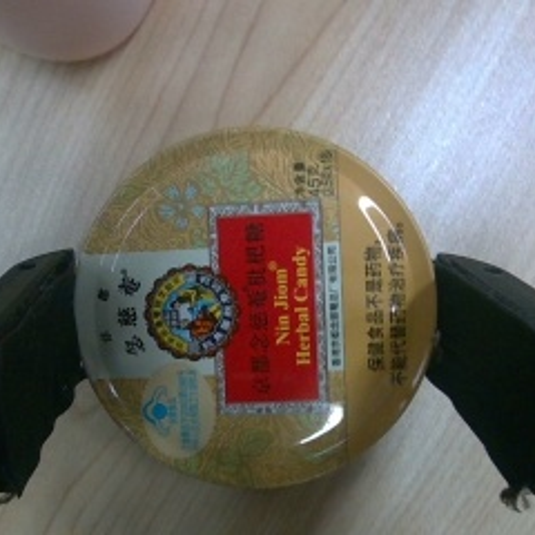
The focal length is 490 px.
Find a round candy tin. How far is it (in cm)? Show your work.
Position in the image: (257, 297)
Edge pixels: (76, 308), (435, 308)
Span in pixels = 435 - 76 = 359 px
Real span ≈ 6.4 cm
Distance from the camera = focal length × real span / span in pixels = 490 × 6.4 / 359 = 8.7 cm
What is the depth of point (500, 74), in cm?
10.9
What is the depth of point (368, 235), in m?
0.082
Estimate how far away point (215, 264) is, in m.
0.084
